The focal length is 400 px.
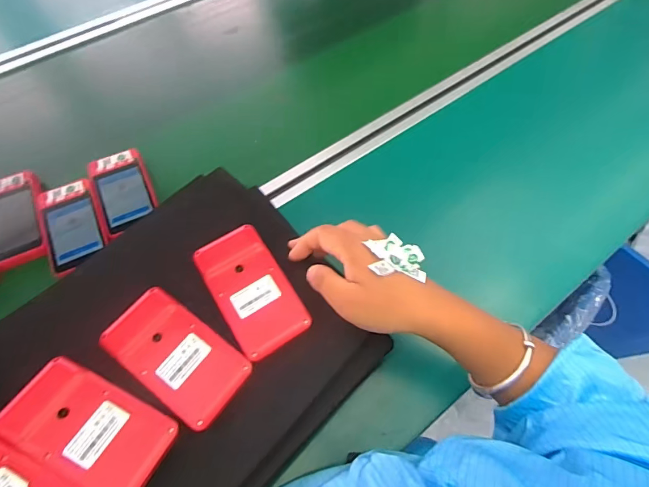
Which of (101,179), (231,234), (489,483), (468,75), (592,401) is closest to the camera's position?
(489,483)

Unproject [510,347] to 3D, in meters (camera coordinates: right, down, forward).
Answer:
(0.153, 0.085, 0.322)

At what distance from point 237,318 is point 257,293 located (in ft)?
0.09

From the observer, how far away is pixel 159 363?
347mm

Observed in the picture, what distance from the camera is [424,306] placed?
12.56 inches

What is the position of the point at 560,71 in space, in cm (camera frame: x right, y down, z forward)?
(38.4, -27.9, 61.5)

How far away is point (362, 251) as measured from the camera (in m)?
0.32

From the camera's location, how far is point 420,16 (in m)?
1.00

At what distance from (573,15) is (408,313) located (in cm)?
70.5

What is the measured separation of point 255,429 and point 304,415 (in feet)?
0.13

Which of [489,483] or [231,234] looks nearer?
[489,483]

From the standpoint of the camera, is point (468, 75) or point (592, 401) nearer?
point (592, 401)

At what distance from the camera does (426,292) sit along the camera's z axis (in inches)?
12.69

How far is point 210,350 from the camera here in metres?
0.35

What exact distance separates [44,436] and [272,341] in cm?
17.2

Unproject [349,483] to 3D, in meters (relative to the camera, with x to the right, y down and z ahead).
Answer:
(0.017, 0.152, 0.262)

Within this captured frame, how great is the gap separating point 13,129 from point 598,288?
113.3 centimetres

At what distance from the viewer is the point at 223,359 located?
1.139ft

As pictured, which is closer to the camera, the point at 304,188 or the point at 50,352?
the point at 50,352

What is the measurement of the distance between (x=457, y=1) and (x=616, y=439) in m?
1.13

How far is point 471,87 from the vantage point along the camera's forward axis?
24.07 inches

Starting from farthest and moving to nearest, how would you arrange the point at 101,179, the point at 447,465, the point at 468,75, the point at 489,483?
the point at 468,75, the point at 101,179, the point at 447,465, the point at 489,483

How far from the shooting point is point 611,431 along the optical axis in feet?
0.85
